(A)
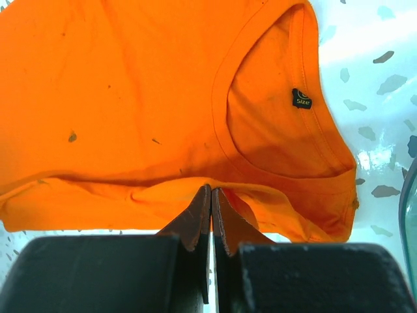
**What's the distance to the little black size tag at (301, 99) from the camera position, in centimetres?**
21.8

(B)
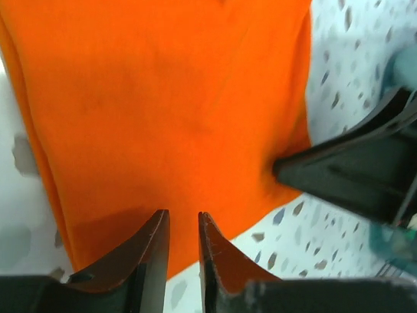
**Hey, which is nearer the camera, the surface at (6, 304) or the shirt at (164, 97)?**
surface at (6, 304)

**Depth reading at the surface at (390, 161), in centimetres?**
20.0

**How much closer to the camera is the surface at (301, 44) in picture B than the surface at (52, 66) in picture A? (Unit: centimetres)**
9.5

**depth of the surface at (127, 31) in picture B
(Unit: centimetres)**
14.6

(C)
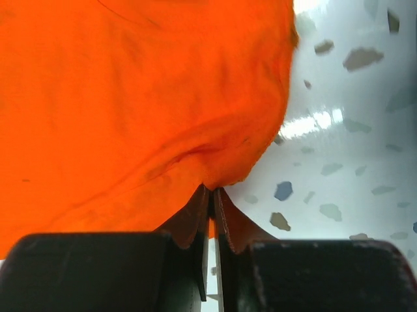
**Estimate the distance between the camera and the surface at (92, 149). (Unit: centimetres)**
18.3

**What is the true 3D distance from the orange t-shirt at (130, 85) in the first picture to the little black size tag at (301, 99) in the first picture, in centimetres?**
19.2

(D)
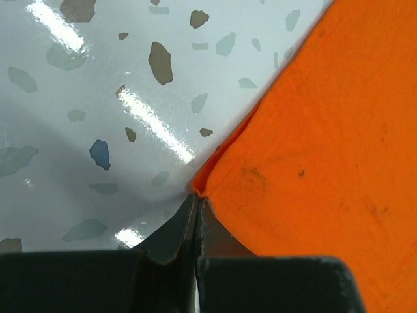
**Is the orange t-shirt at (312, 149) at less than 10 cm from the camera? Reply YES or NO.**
NO

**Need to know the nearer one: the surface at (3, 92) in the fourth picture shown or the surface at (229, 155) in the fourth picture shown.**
surface at (3, 92) in the fourth picture shown

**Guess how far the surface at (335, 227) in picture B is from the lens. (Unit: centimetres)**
36.0

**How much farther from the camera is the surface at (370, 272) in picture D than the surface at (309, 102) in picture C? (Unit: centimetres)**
13.1

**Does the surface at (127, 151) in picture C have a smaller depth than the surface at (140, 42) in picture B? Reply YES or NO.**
NO

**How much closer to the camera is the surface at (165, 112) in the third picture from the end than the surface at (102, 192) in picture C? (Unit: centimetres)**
2.8

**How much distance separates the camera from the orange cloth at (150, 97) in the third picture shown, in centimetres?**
16.5

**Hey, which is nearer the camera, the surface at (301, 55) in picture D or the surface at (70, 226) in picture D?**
surface at (70, 226) in picture D

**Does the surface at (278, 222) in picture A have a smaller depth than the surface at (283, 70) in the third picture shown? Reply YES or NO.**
NO

